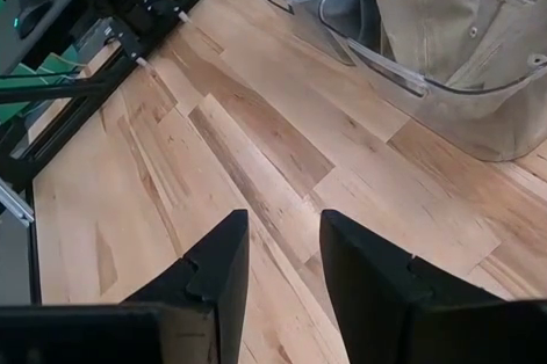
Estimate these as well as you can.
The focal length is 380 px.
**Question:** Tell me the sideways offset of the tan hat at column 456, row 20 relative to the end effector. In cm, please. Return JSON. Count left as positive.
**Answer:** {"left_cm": -14}

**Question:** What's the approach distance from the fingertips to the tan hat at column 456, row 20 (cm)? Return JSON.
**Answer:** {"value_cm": 21}

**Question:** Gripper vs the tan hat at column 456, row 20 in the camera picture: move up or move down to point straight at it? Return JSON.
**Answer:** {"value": "up"}

